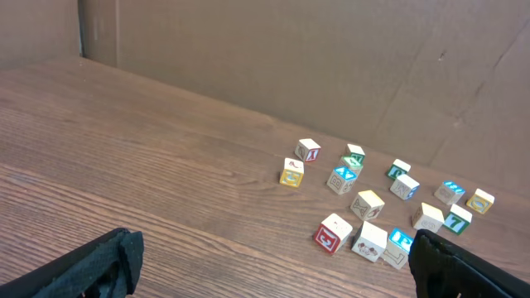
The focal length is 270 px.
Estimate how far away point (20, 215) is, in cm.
25.9
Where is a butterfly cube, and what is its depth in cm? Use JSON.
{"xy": [334, 231], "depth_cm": 30.8}
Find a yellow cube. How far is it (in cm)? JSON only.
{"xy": [479, 203], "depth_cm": 49.3}
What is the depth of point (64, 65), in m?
0.574
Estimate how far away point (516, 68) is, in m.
0.506
